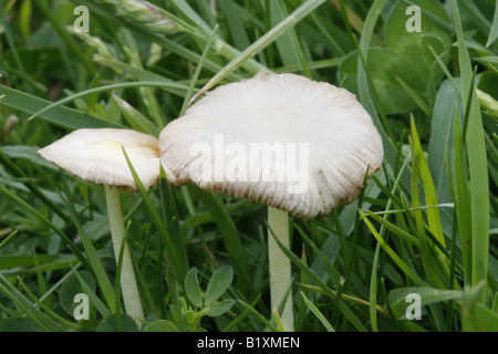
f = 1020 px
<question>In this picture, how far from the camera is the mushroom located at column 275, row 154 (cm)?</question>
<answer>19.4</answer>
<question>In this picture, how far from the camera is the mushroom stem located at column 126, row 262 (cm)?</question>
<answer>21.8</answer>
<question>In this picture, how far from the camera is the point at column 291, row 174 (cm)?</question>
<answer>19.2</answer>
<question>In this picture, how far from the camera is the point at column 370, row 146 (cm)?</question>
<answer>20.2</answer>
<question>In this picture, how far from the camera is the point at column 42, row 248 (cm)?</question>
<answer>27.2</answer>
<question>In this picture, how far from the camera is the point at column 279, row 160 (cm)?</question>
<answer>19.2</answer>
